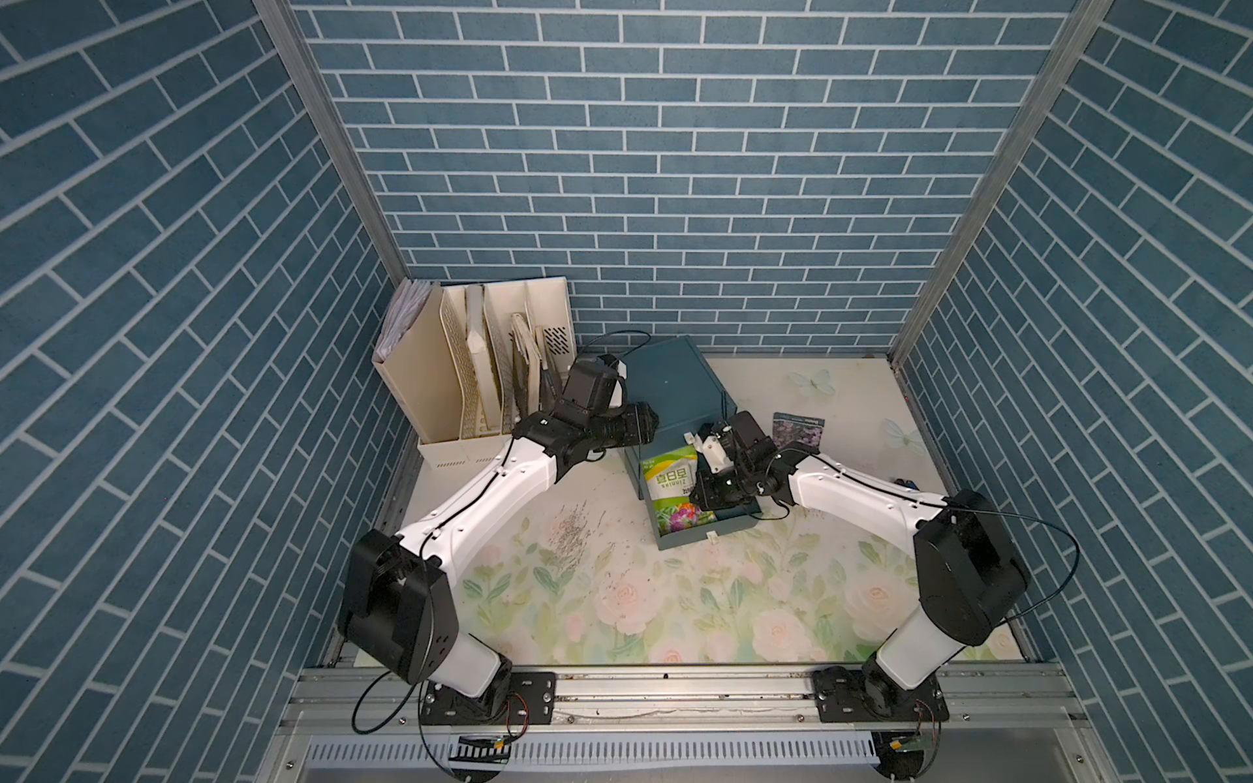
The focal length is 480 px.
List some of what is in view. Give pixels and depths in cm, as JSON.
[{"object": "white book in rack", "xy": [478, 338], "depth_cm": 88.9}, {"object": "white file organizer rack", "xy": [519, 347], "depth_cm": 96.1}, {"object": "beige folder with papers", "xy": [417, 359], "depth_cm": 96.8}]
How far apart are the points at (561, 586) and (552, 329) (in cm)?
55.8
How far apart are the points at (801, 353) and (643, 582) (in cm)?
74.0
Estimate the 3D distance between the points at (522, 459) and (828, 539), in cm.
64.9
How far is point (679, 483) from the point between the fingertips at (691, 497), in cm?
3.4
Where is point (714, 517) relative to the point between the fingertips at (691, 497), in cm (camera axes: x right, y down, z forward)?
3.9, 2.9, -3.3
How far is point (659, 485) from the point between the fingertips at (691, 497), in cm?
6.3
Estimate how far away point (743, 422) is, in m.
0.718
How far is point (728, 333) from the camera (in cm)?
122.6
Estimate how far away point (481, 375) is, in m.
0.945
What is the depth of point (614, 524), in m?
0.949
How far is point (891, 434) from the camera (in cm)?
109.7
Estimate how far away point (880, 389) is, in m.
1.185
